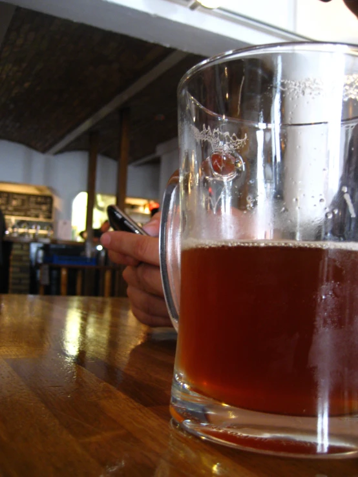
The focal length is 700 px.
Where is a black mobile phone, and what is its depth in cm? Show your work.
Pixel: (123, 221)
Edges: (106, 210), (148, 234)
Size in the image = sqrt((148 - 106)**2 + (234 - 210)**2) = 48 px
Real size ~ 6.5 cm
Distance = focal length * real size / size in the image = 700 * 6.5 / 48 = 94.8 cm
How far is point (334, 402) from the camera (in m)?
0.698
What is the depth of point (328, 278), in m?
0.702
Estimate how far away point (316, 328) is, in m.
0.701
